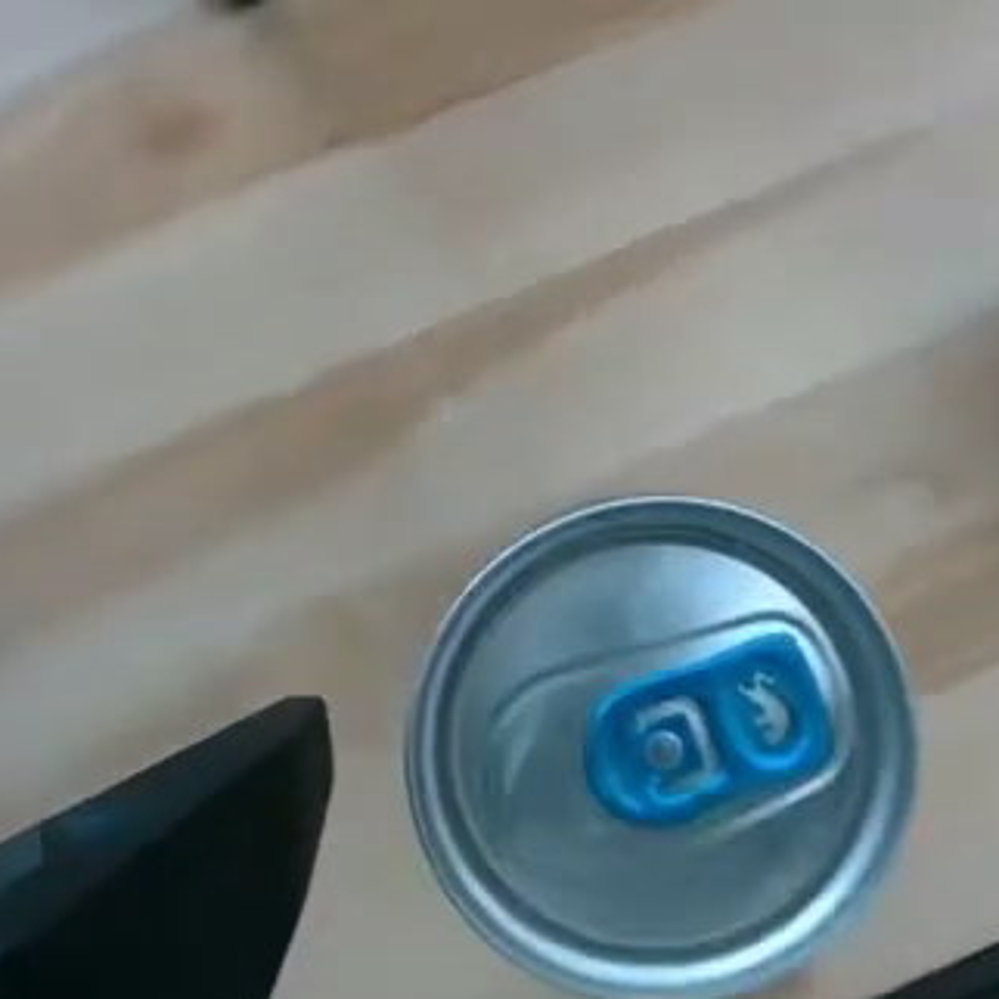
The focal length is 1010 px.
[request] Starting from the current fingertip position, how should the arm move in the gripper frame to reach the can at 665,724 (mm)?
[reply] 3 mm left, 4 mm up, 4 mm back
